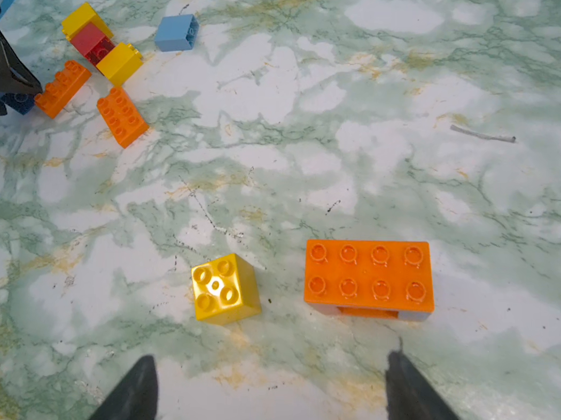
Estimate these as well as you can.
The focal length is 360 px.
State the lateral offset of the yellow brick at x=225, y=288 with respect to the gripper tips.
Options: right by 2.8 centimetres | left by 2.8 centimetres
left by 2.8 centimetres
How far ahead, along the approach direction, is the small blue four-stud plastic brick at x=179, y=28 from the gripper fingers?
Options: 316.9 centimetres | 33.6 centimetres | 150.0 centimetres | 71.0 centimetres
33.6 centimetres
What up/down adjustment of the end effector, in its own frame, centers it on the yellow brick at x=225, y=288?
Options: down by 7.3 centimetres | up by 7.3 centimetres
down by 7.3 centimetres
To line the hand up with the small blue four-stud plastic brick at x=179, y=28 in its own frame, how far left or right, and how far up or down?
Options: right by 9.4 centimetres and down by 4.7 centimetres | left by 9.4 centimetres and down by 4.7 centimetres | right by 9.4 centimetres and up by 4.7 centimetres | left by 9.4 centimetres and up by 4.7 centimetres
left by 9.4 centimetres and up by 4.7 centimetres
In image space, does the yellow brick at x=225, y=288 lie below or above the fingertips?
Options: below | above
above
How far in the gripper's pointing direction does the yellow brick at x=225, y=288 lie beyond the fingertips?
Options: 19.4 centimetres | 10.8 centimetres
10.8 centimetres
